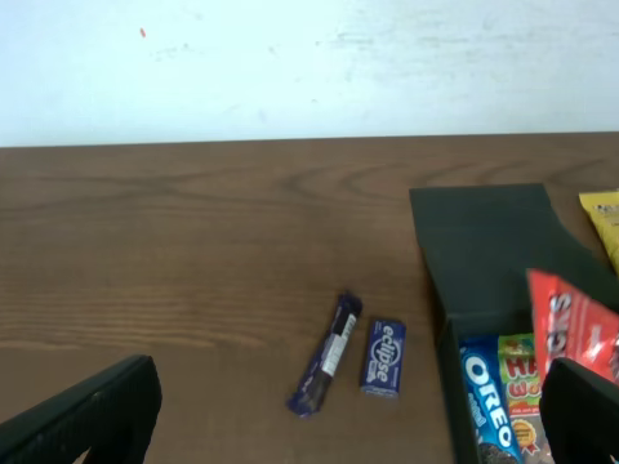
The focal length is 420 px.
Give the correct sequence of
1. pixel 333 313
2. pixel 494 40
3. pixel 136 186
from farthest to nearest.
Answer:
pixel 136 186 > pixel 494 40 > pixel 333 313

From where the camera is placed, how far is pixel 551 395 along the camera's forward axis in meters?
0.087

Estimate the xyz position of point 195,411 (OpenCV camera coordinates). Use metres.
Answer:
(-0.120, 0.191, 0.455)

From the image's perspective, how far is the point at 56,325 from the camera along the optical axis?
0.534 metres

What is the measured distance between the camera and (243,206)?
61.9 cm

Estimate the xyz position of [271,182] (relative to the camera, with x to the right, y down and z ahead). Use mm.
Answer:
(-56, -75, 644)

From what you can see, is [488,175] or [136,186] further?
[136,186]

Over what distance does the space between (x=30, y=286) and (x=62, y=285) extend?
0.142ft

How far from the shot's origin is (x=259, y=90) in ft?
2.179

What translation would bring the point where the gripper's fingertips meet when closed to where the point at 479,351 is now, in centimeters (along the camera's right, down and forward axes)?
(16.8, 9.0, 32.4)

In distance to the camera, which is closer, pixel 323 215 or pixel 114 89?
pixel 323 215

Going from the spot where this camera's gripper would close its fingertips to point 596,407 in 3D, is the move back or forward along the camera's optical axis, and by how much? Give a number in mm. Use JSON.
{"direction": "back", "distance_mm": 25}

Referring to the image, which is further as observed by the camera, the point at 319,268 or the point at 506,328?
the point at 319,268

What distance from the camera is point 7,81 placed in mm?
682

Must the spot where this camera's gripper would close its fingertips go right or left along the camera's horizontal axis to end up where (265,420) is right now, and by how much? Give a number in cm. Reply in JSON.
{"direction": "left", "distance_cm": 5.3}

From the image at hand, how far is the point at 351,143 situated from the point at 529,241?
0.313 metres

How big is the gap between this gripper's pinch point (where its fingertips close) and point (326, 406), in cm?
37.8

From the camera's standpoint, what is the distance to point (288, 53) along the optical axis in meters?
0.618

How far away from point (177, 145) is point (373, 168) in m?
0.328

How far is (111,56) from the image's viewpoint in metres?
0.639

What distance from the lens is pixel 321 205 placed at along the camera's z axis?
23.88 inches

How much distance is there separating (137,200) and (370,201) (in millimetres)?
347

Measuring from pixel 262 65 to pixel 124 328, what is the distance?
0.410m

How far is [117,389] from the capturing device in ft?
0.276

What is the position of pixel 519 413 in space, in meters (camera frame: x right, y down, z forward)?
(0.210, 0.181, 0.399)

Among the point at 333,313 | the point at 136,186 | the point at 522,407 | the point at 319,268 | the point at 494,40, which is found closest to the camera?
the point at 522,407

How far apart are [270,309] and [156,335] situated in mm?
136
